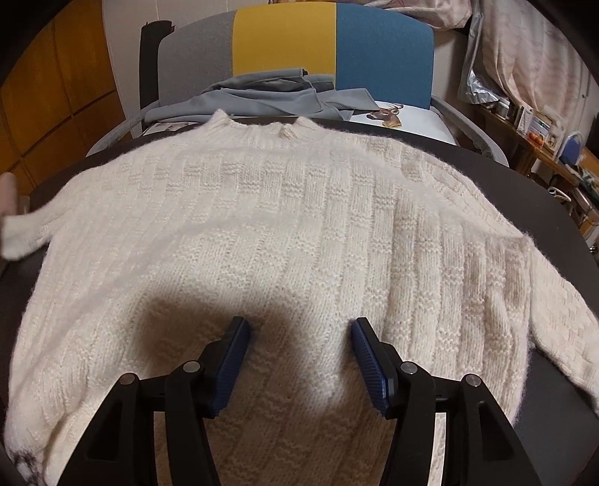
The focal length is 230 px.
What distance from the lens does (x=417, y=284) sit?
0.122 meters

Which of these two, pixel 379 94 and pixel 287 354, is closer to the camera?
pixel 287 354

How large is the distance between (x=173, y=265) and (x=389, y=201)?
15.8 centimetres

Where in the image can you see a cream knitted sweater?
(285, 224)

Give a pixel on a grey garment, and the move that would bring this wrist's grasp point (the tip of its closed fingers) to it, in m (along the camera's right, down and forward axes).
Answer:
[262, 97], offset (-0.111, -0.542, 0.443)

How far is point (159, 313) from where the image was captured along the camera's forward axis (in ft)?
0.376

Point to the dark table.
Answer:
(524, 180)

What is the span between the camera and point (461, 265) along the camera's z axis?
12.1cm

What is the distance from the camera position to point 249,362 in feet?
0.341

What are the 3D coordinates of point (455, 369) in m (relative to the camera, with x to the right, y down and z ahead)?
(0.087, 0.060, 0.095)

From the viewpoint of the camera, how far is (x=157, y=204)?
177 mm

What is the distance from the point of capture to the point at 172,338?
0.364 ft

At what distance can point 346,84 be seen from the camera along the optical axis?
622mm

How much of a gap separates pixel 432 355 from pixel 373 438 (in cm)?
5.4

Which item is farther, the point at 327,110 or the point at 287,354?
the point at 327,110

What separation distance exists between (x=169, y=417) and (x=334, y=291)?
0.101m

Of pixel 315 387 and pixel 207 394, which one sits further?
pixel 315 387

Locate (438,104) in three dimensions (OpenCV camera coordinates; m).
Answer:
(0.510, -0.572, 0.573)

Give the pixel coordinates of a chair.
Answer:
(300,49)

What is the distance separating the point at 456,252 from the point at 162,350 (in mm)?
191

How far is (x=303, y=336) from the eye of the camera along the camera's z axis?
111mm
